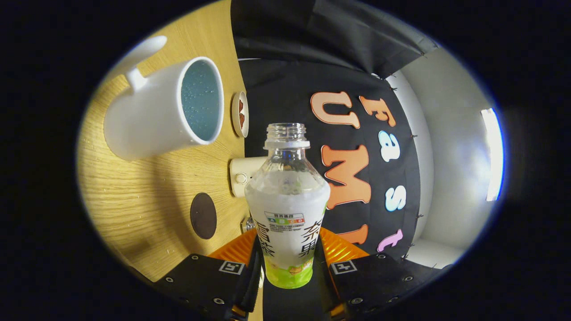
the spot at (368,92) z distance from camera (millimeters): 808
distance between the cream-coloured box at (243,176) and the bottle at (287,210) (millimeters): 279
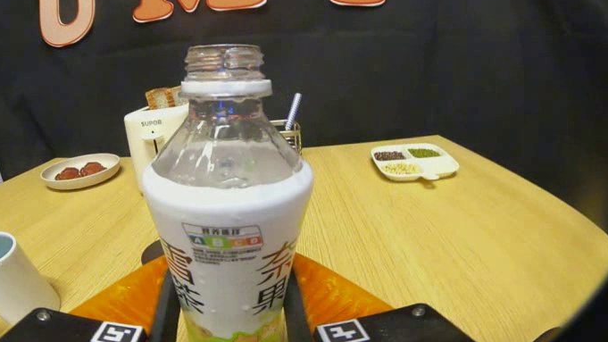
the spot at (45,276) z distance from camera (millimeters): 196
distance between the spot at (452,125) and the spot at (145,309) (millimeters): 784
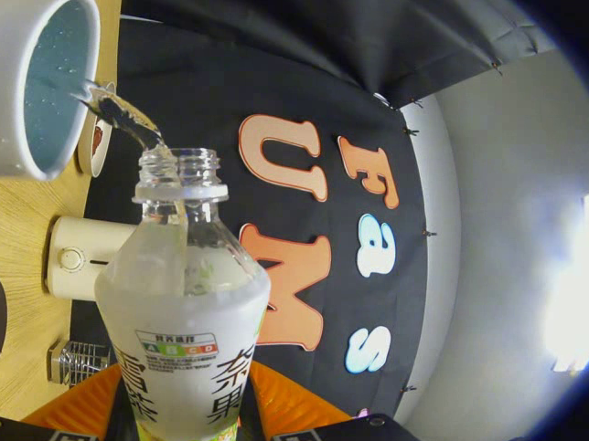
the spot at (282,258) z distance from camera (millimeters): 724
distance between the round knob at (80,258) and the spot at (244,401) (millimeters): 272
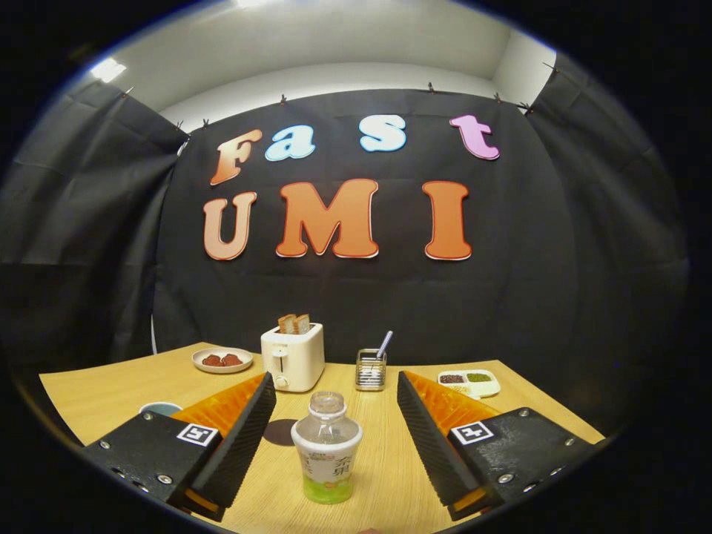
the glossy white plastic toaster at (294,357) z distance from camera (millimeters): 424
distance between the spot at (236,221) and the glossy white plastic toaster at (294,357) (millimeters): 617
